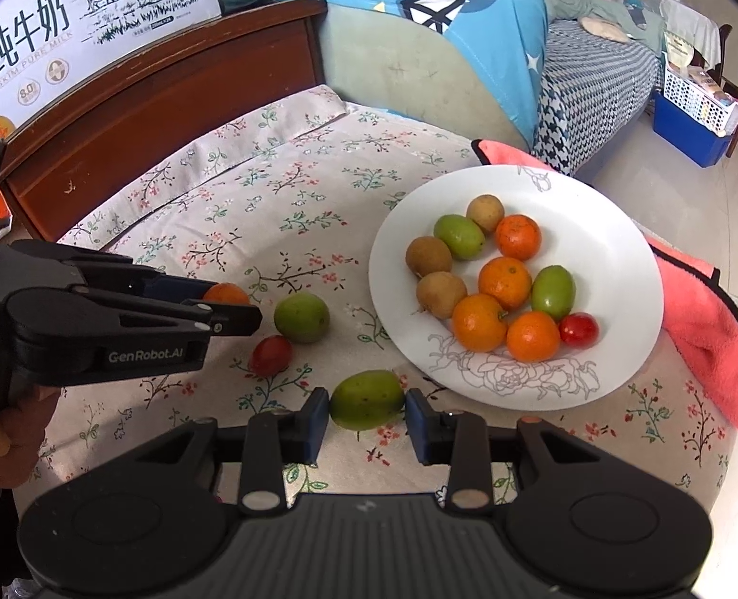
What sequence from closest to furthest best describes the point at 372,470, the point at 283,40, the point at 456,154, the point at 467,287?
the point at 372,470
the point at 467,287
the point at 456,154
the point at 283,40

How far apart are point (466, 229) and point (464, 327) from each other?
7.2cm

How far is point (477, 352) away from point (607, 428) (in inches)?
3.65

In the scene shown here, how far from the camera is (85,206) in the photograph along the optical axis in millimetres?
303

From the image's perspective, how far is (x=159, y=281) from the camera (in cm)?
18.2

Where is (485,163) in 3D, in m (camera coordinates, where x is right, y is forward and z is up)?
(0.103, 0.287, 0.121)

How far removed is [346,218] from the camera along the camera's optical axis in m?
0.29

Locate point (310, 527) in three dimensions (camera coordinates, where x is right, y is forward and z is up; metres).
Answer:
(-0.009, 0.048, -0.037)

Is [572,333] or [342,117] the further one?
[342,117]

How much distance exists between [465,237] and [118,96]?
0.38m

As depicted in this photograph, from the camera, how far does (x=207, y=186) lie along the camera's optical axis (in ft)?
1.18

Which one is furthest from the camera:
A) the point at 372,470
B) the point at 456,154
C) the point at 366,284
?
the point at 456,154

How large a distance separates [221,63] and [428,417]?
0.45 metres

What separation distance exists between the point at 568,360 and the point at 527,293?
0.04 metres

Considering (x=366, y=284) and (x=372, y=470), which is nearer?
(x=372, y=470)

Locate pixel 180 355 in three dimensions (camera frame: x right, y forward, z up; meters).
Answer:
(-0.074, 0.124, -0.021)

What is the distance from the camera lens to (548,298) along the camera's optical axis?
0.18 m

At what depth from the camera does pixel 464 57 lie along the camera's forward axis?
304mm

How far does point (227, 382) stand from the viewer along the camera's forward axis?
0.20m

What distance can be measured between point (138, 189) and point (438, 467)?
394mm

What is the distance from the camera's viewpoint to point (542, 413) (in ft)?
0.56

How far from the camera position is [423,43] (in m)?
0.32
